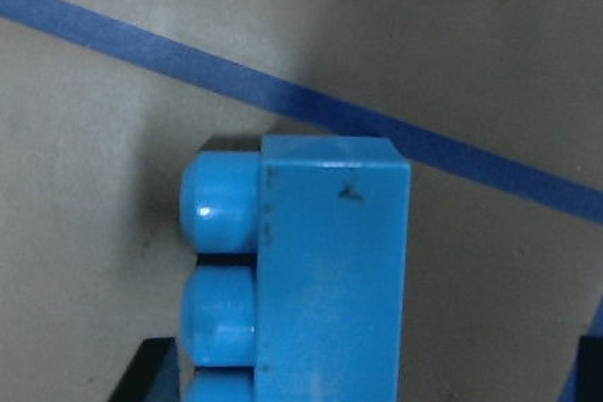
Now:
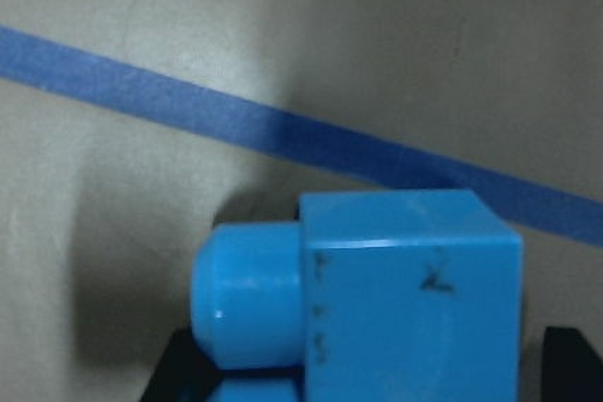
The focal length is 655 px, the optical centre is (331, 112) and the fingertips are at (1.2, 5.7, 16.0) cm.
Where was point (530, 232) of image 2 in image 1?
[439, 172]
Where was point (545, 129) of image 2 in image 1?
[454, 96]
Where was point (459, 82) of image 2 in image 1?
[393, 58]
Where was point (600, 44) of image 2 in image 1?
[495, 35]
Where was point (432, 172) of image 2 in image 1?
[368, 124]
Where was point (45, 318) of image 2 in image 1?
[80, 218]
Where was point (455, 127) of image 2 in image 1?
[390, 92]
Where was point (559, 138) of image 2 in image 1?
[464, 104]
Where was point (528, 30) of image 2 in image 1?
[444, 22]
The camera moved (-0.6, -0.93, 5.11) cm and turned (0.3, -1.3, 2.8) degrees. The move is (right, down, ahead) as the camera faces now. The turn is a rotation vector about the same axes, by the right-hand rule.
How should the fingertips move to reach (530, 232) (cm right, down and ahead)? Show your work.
In image 1: (439, 172)
Lens distortion: small
Corrected for the turn = (439, 172) rotated by (-0.3, 1.3, -2.8) degrees = (457, 170)
Disparity in x = 457 - 530 = -73 px
Pixels from centre = 457 - 331 = 126 px
Depth = (focal length × move right - pixels from centre × move ahead) / disparity = (655 × (-0.6) - 126 × 5.11) / (-73) = (-393 - 643.86) / (-73) = -1036.86 / (-73) = 14.2 cm
Right of the camera = (x - centre x) × depth / focal length = (530 - 331) × 14.2 / 655 = 4.3 cm
Down from the camera = (y - centre y) × depth / focal length = (232 - 112) × 14.2 / 655 = 2.6 cm
Offset = (right, down, depth) - fingertips = (4.3, 2.6, 14.2) - (1.2, 5.7, 16.0) = (3.1, -3.1, -1.8) cm
Between the fingers? no
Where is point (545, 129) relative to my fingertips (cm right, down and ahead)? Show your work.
In image 1: (454, 96)
Lens distortion: small
Corrected for the turn = (454, 96) rotated by (-0.3, 1.3, -2.8) degrees = (469, 93)
Disparity in x = 469 - 545 = -76 px
Pixels from centre = 469 - 331 = 138 px
Depth = (focal length × move right - pixels from centre × move ahead) / disparity = (655 × (-0.6) - 138 × 5.11) / (-76) = (-393 - 705.18) / (-76) = -1098.18 / (-76) = 14.4 cm
Right of the camera = (x - centre x) × depth / focal length = (545 - 331) × 14.4 / 655 = 4.7 cm
Down from the camera = (y - centre y) × depth / focal length = (129 - 112) × 14.4 / 655 = 0.4 cm
Offset = (right, down, depth) - fingertips = (4.7, 0.4, 14.4) - (1.2, 5.7, 16.0) = (3.5, -5.3, -1.6) cm
Between the fingers? no
